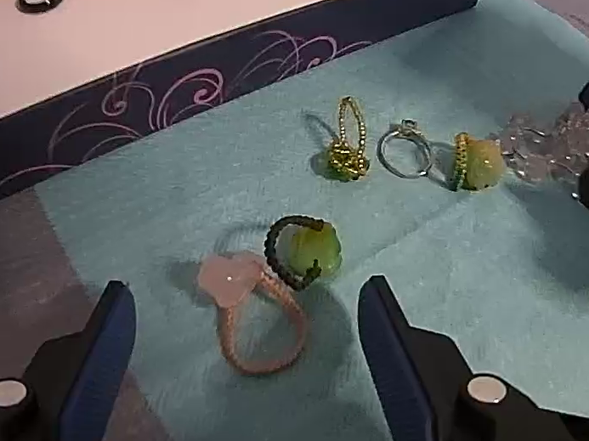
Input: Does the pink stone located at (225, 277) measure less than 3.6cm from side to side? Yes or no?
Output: Yes
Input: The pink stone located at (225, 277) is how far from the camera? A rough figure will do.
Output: About 14cm.
